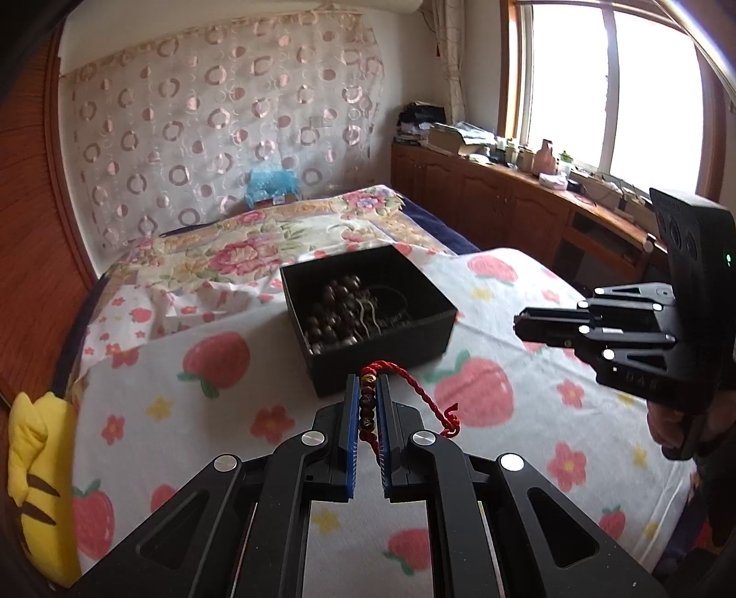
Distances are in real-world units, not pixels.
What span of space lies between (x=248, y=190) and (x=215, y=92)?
78.3cm

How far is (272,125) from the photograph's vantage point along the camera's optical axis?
61.02 inches

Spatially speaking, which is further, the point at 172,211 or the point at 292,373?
the point at 172,211

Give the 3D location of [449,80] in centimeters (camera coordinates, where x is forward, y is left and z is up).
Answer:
(147.7, -59.2, 169.1)

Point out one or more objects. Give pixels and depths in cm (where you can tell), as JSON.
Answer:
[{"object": "red cord bracelet", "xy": [416, 391]}, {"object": "strawberry-print sheet", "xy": [529, 425], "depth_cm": 20.1}, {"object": "black box", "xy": [382, 341], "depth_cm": 20.9}]

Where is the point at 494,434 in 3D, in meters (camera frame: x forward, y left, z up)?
(0.199, -0.103, -0.099)

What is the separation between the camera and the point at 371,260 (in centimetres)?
30.9

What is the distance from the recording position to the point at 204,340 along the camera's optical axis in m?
0.27

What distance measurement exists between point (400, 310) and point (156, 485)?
0.947 ft

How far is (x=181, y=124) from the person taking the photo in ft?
3.97

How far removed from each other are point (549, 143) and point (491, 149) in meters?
0.45

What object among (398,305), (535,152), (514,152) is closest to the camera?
(398,305)

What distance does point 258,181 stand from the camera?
173.0 cm

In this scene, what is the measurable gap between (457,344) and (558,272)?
1359mm

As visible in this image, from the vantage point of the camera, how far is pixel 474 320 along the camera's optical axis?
30.2 cm

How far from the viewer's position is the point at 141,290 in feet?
2.42

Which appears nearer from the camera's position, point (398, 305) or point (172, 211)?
point (398, 305)

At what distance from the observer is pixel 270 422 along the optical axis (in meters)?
0.21
